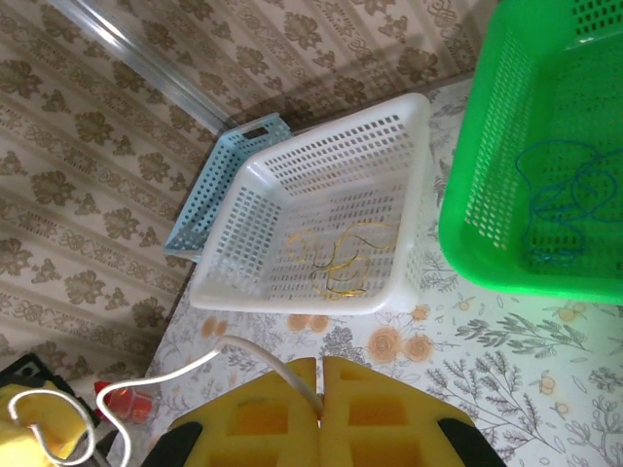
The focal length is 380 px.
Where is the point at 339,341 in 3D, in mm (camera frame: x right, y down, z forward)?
(31, 133, 465)

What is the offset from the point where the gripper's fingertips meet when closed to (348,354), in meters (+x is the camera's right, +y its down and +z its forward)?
(0.040, 0.107, 0.353)

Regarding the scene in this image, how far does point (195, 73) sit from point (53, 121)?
28.8 cm

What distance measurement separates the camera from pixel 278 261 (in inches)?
24.10

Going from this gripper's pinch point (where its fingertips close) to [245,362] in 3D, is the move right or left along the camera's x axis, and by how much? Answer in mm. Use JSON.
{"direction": "left", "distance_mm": 102}

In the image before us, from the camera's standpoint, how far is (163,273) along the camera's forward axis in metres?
0.830

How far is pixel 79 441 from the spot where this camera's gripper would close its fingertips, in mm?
174

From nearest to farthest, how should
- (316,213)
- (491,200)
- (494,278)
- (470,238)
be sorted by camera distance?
(494,278), (470,238), (491,200), (316,213)

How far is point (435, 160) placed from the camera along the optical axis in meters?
0.503

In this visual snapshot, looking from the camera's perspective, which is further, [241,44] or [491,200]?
[241,44]

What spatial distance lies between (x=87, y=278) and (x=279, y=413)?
2.578 feet

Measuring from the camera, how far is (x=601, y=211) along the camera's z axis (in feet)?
1.108

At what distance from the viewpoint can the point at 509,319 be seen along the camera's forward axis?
34.9 cm

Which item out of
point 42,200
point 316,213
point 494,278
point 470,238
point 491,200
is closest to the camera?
point 494,278

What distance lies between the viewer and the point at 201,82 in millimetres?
830

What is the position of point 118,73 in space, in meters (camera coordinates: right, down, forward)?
(-0.401, -0.327, 0.770)

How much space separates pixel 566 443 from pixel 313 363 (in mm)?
300

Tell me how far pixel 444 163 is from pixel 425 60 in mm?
202

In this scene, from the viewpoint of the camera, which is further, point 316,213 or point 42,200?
point 42,200

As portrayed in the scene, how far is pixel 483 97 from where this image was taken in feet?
1.236

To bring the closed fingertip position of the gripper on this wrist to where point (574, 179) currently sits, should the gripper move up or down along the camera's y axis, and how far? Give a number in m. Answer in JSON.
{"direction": "up", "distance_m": 0.088}

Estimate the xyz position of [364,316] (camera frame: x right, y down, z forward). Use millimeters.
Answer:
(60, 100, 458)

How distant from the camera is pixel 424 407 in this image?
67 mm

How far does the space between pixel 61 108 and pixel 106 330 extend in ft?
1.417

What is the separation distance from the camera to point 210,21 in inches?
26.20

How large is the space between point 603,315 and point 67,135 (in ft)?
2.769

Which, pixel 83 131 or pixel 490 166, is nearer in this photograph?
pixel 490 166
